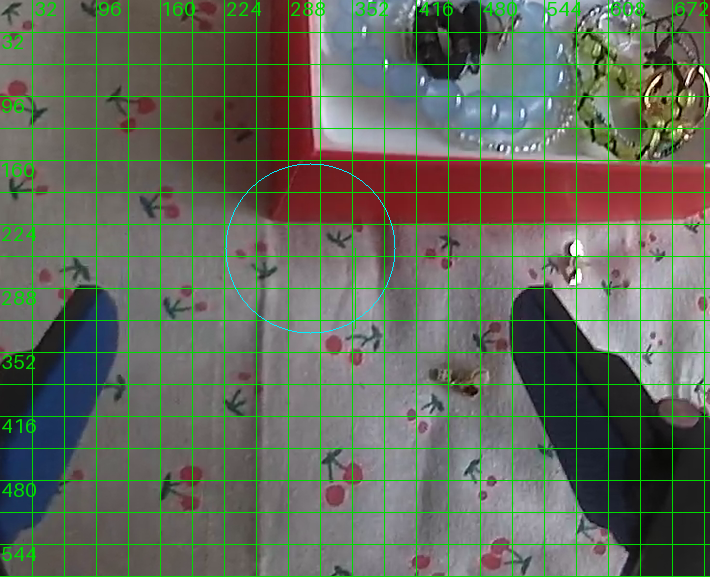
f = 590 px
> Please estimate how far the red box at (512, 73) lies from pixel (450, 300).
roughly 7 centimetres
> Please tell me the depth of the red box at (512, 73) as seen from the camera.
roughly 17 centimetres
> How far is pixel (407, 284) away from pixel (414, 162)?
roughly 6 centimetres
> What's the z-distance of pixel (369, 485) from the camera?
roughly 18 centimetres
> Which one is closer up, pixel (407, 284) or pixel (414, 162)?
pixel (414, 162)
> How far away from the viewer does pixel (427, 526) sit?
roughly 18 centimetres
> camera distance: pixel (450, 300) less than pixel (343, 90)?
no
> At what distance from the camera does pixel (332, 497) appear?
roughly 17 centimetres
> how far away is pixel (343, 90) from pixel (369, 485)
roughly 12 centimetres
